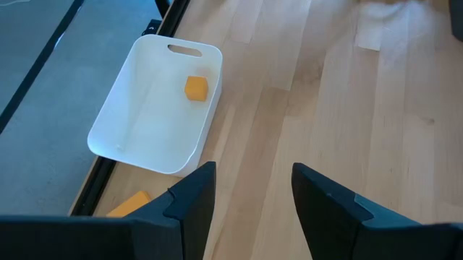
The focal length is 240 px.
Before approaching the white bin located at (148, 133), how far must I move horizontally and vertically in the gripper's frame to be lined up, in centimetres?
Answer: left by 15.5 centimeters / down by 8.1 centimeters
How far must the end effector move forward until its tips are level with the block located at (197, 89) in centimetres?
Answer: 29.4 centimeters
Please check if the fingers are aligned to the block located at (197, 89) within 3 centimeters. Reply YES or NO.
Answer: NO
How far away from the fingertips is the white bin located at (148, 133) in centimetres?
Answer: 32.5 centimeters
